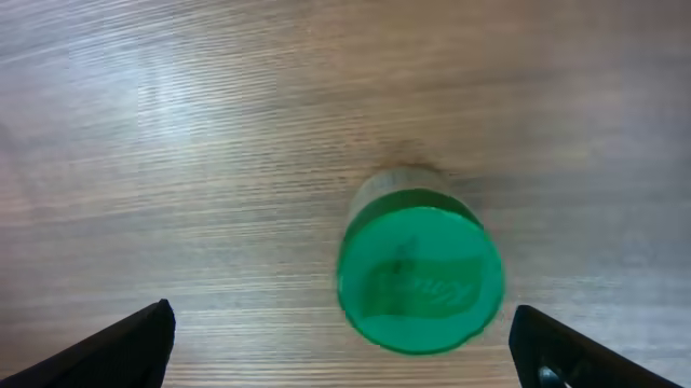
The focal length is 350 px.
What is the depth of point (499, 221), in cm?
21.4
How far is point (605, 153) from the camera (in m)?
0.198
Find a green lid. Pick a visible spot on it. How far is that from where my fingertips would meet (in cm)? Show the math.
Where the fingertips would meet: at (341, 321), depth: about 9.5 cm
Green lid: at (421, 269), depth: about 13.8 cm
Ahead = object depth - fingertip depth = 13.8 - 9.5 = 4.3 cm
Right of the fingertips: about 3.1 cm
Down from the fingertips: about -0.4 cm
Straight-line distance = sqrt(ahead^2 + right^2 + down^2) = sqrt(4.3^2 + 3.1^2 + (-0.4)^2) = 5.3 cm
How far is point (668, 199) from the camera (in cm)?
20.0
